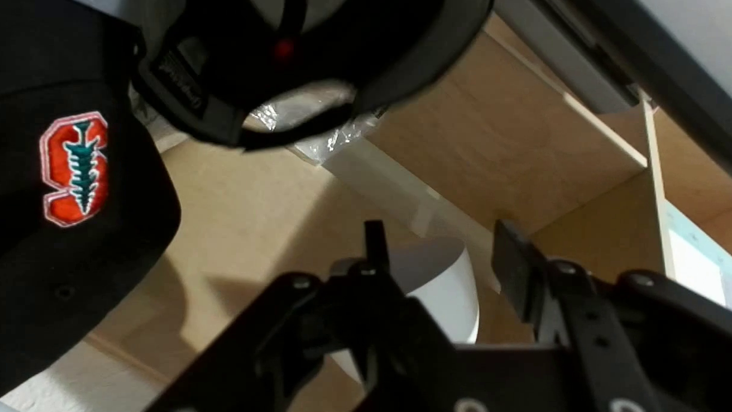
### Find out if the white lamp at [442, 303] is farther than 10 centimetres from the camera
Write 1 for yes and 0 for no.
1

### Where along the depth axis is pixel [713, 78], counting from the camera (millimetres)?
It's roughly 171 millimetres from the lens.

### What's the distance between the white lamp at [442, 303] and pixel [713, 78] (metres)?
The distance is about 0.165 metres.

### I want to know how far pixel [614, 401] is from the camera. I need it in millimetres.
Roughly 72 millimetres.

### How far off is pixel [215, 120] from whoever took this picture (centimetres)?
Close to 19.8 centimetres.

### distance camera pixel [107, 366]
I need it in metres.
It's about 0.360 metres away.

